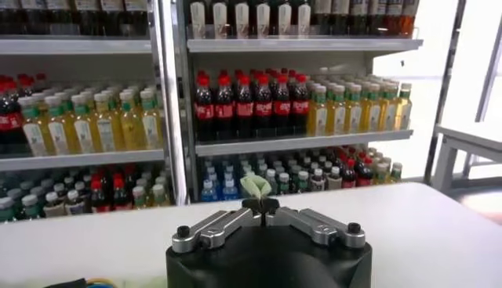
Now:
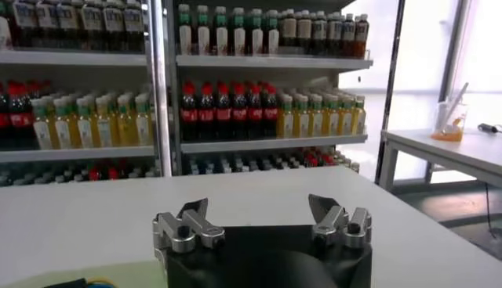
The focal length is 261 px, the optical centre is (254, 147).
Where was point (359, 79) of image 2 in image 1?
[402, 63]
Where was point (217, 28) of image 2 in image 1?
[236, 4]
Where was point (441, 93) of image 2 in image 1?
[487, 77]
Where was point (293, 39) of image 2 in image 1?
[328, 16]
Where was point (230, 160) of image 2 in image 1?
[251, 162]
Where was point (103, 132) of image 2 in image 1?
[105, 134]
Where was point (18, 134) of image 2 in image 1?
[7, 138]
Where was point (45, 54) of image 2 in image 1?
[29, 42]
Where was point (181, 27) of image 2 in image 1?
[192, 4]
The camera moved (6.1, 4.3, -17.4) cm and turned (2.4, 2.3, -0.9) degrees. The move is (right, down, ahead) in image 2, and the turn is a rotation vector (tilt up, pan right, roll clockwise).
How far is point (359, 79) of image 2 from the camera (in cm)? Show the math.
In image 1: (402, 63)
Lens distortion: small
Corrected for the turn = (402, 63) rotated by (-2.4, -2.3, 0.9) degrees = (388, 79)
Parallax in x = 388 - 359 = 29 px
Pixels from centre = 388 - 254 = 134 px
Depth = (focal length · move right - pixels from centre · move ahead) / parallax = (261 · 6.1 - 134 · (-17.4)) / 29 = (1592.1 - (-2331.6)) / 29 = 3923.7 / 29 = 135.3 cm
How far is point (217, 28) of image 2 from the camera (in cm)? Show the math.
In image 1: (236, 4)
Lens distortion: small
Corrected for the turn = (236, 4) rotated by (-2.4, -2.3, 0.9) degrees = (228, 17)
Parallax in x = 228 - 217 = 11 px
Pixels from centre = 228 - 254 = -26 px
Depth = (focal length · move right - pixels from centre · move ahead) / parallax = (261 · 6.1 - (-26) · (-17.4)) / 11 = (1592.1 - 452.4) / 11 = 1139.7 / 11 = 103.6 cm
